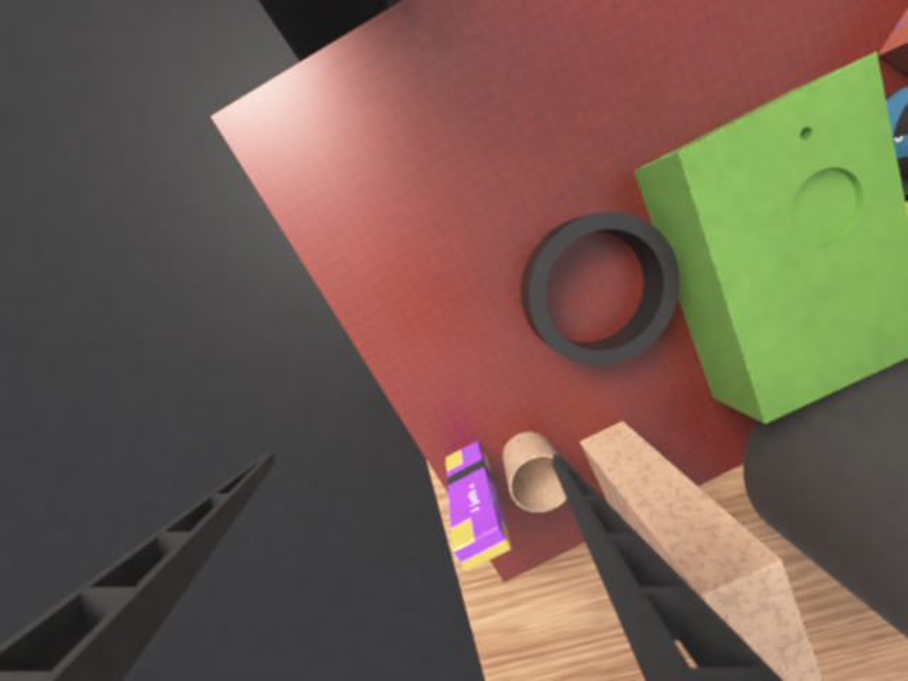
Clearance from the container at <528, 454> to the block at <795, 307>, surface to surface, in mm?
Approx. 123 mm.

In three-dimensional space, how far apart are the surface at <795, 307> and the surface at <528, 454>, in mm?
Approx. 182 mm.

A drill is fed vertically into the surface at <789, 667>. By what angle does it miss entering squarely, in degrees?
Approx. 0 degrees.

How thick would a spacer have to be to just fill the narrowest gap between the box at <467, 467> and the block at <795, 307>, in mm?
Approx. 172 mm.

